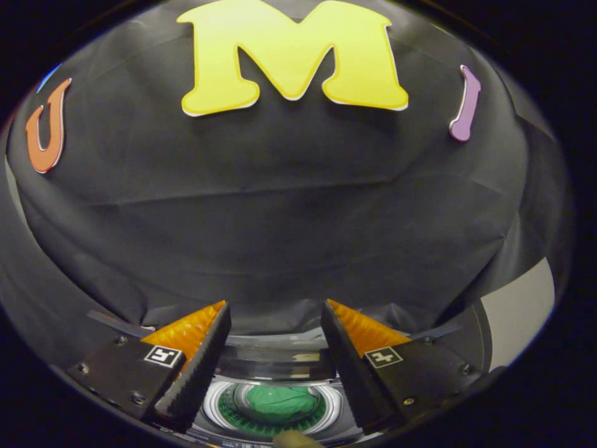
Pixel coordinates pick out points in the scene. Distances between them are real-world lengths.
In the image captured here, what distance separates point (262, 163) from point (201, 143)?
11.0cm

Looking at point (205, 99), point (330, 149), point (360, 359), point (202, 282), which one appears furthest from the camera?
point (202, 282)

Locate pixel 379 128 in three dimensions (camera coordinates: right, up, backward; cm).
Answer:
(14.9, 19.4, -29.8)

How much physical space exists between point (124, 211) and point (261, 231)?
335 mm

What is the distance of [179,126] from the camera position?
0.241m

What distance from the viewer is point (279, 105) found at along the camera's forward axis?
25.1cm

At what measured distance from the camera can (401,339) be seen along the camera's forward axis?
86 millimetres

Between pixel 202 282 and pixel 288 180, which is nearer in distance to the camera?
pixel 288 180

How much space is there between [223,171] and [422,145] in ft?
1.325

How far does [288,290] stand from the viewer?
65.0 centimetres

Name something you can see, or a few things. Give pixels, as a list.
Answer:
- lid (275, 361)
- washing machine (275, 408)

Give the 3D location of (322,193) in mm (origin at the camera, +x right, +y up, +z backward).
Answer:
(47, 67, -385)

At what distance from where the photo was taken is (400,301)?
79.4 cm

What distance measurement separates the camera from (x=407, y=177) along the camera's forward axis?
385mm

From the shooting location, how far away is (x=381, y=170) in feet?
1.196

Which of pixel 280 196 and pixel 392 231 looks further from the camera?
pixel 392 231

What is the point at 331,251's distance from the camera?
1.722ft

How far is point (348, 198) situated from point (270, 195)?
0.159 metres
